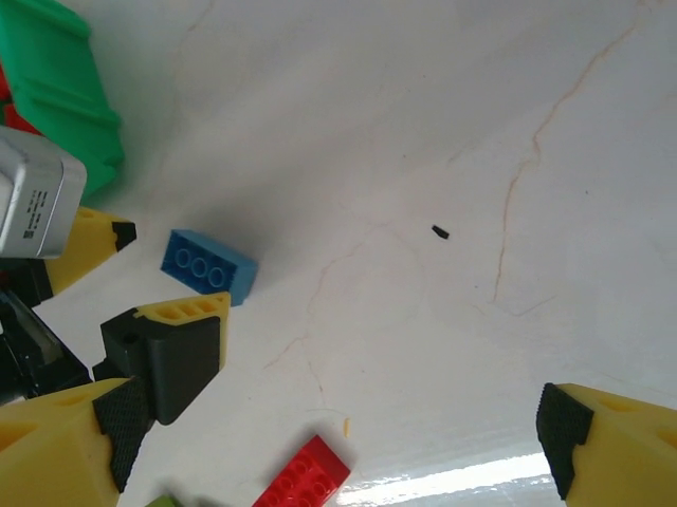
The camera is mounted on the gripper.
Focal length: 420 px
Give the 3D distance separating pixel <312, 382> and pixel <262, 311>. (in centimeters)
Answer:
6
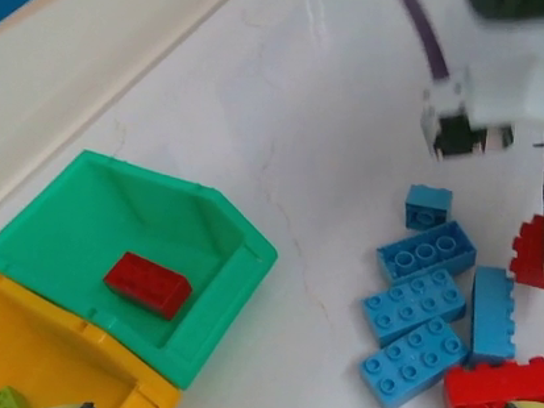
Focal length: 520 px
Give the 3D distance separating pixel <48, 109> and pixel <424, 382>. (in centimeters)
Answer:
48
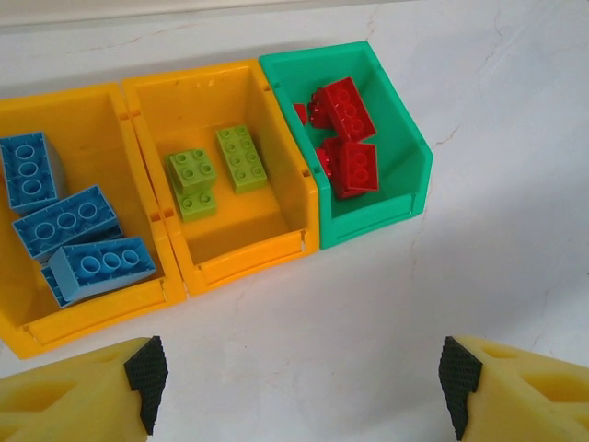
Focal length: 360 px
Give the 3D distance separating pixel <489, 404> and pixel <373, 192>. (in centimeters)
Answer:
33
